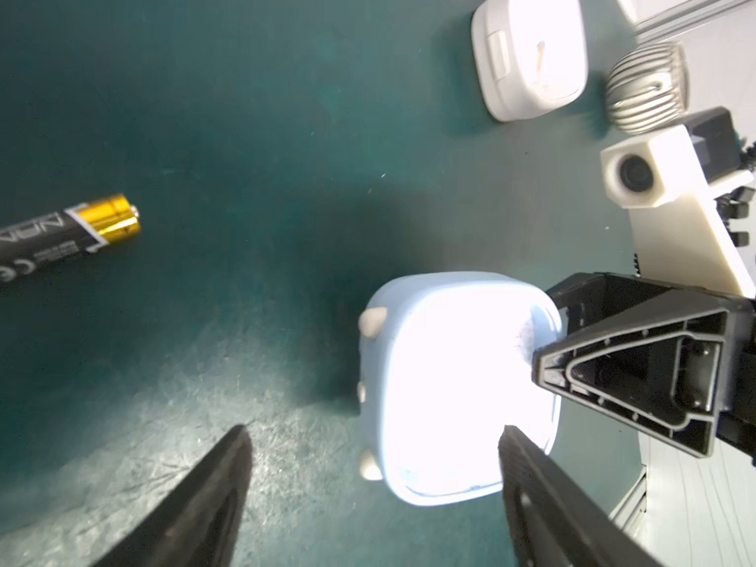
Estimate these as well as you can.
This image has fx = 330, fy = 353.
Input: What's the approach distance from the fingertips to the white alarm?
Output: 21.1 cm
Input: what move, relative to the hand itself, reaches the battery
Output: 9.9 cm to the left; 4.9 cm up; 2.0 cm forward
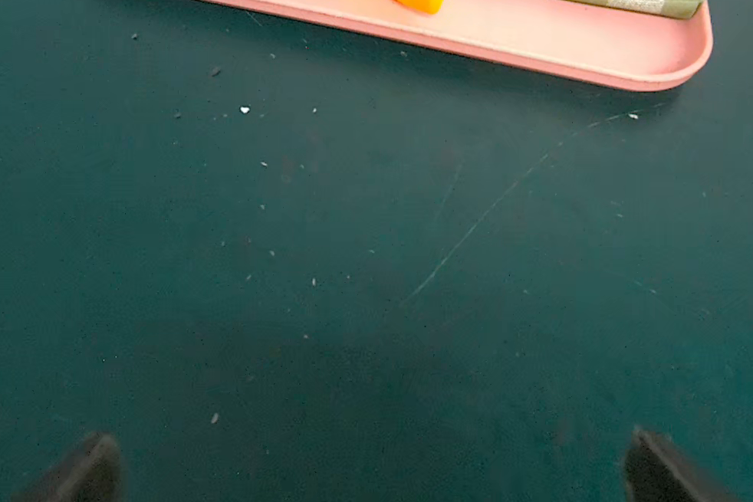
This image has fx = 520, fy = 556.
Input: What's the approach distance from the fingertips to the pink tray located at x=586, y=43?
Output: 16.3 cm
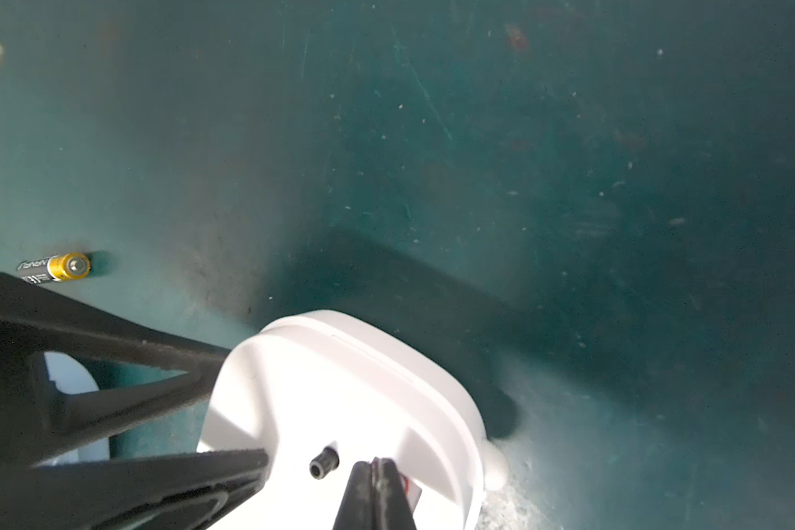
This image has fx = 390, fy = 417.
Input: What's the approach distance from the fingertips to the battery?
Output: 12.7 cm
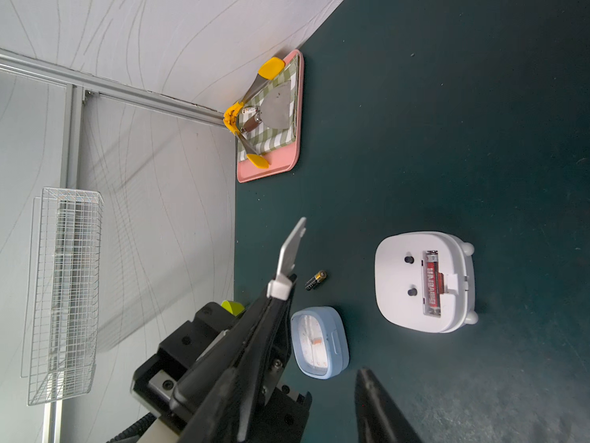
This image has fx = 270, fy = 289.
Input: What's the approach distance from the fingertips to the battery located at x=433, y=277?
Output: 14.2 cm
